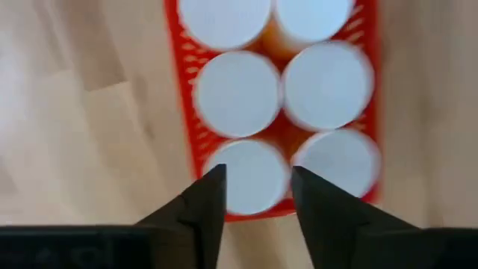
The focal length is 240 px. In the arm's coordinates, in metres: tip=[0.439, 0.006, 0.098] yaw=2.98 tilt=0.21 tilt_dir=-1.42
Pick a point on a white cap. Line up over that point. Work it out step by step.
White cap: pixel (237, 96)
Going straight down, the gripper lands at: (262, 165)
Gap right in the image ~ -0.013 m
Gap up in the image ~ 0.036 m
Image right, in the arm's axes = (cos(yaw), sin(yaw)) = (cos(2.98), sin(2.98)) = (-0.987, 0.161)
Image up, in the arm's axes = (-sin(yaw), cos(yaw)) = (-0.161, -0.987)
Move = gap right * image right + gap up * image up = -0.013 * (-0.987, 0.161) + 0.036 * (-0.161, -0.987) = (0.007, -0.038) m
Goal = tip + move = (0.439, 0.006) + (0.007, -0.038) = (0.446, -0.032) m
Length of the move = sqrt(0.007**2 + (-0.038)**2) = 0.039 m
Lined up before the move (within 0.02 m)? 0.039 >= 0.02, so no
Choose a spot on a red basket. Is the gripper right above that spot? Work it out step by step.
Red basket: pixel (359, 32)
Going straight down, the gripper lands at: (262, 165)
Gap right in the image ~ 0.055 m
Gap up in the image ~ 0.074 m
Image right, in the arm's axes = (cos(yaw), sin(yaw)) = (cos(2.98), sin(2.98)) = (-0.987, 0.161)
Image up, in the arm's axes = (-sin(yaw), cos(yaw)) = (-0.161, -0.987)
Move = gap right * image right + gap up * image up = 0.055 * (-0.987, 0.161) + 0.074 * (-0.161, -0.987) = (-0.066, -0.064) m
Goal = tip + move = (0.439, 0.006) + (-0.066, -0.064) = (0.373, -0.058) m
Length of the move = sqrt((-0.066)**2 + (-0.064)**2) = 0.092 m
Lined up (within 0.02 m)? 0.092 >= 0.02, so no
